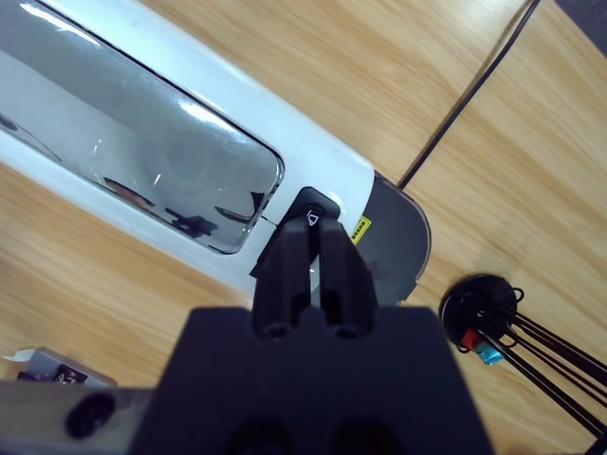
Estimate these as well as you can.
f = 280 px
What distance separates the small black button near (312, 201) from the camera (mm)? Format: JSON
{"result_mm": 120}
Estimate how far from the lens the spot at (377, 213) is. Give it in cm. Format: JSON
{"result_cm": 17.7}
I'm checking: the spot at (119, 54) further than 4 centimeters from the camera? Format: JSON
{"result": true}
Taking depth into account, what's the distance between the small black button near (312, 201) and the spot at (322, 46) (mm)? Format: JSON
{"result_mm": 268}
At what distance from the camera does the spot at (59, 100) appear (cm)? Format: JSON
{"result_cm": 10.3}
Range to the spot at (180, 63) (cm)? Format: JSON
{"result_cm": 11.1}
